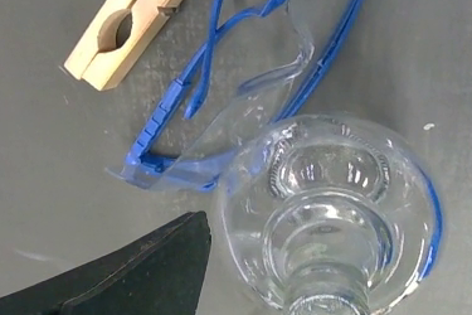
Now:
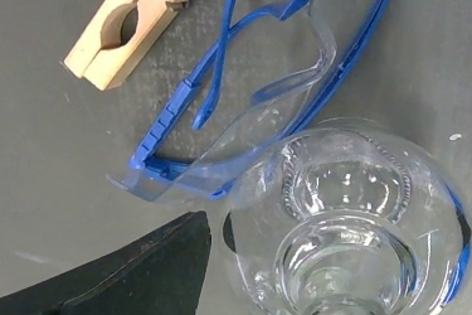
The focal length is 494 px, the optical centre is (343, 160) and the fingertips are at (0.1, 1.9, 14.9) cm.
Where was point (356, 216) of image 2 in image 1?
[336, 192]
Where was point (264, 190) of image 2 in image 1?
[252, 174]
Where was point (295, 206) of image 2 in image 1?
[280, 186]
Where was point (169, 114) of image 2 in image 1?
[162, 111]
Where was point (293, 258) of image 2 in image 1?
[280, 233]
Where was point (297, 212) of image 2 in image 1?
[283, 192]
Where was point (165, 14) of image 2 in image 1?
[157, 18]
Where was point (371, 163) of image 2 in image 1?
[350, 146]
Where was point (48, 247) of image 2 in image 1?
[49, 245]
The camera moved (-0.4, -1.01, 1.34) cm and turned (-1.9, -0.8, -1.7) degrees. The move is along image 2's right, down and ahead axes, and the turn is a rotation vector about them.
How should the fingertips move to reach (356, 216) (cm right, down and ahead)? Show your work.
Match in image 1: (336, 192)
Lens distortion: small
Corrected for the turn = (336, 192) rotated by (1.9, 0.8, 1.7) degrees = (342, 175)
Parallax in y = 175 - 216 = -41 px
Pixels from centre = 175 - 160 = 15 px
Depth = (focal length * move down - pixels from centre * move ahead) / parallax = (494 * (-1.01) - 15 * 1.34) / (-41) = (-498.94 - 20.1) / (-41) = -519.04 / (-41) = 12.7 cm
Right of the camera = (x - centre x) * depth / focal length = (356 - 343) * 12.7 / 494 = 0.3 cm
Down from the camera = (y - centre y) * depth / focal length = (216 - 160) * 12.7 / 494 = 1.4 cm
From the fingertips = (right, down, depth) - fingertips = (0.3, 1.4, 12.7) - (0.1, 1.9, 14.9) = (0.2, -0.5, -2.2) cm
Between the fingers? no
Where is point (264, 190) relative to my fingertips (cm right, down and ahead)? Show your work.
Match in image 1: (252, 174)
Lens distortion: small
Corrected for the turn = (252, 174) rotated by (1.9, 0.8, 1.7) degrees = (259, 155)
Parallax in y = 155 - 190 = -35 px
Pixels from centre = 155 - 160 = -5 px
Depth = (focal length * move down - pixels from centre * move ahead) / parallax = (494 * (-1.01) - (-5) * 1.34) / (-35) = (-498.94 - (-6.7)) / (-35) = -492.24 / (-35) = 14.1 cm
Right of the camera = (x - centre x) * depth / focal length = (264 - 343) * 14.1 / 494 = -2.3 cm
Down from the camera = (y - centre y) * depth / focal length = (190 - 160) * 14.1 / 494 = 0.9 cm
From the fingertips = (right, down, depth) - fingertips = (-2.3, 0.9, 14.1) - (0.1, 1.9, 14.9) = (-2.4, -1.0, -0.8) cm
Between the fingers? maybe
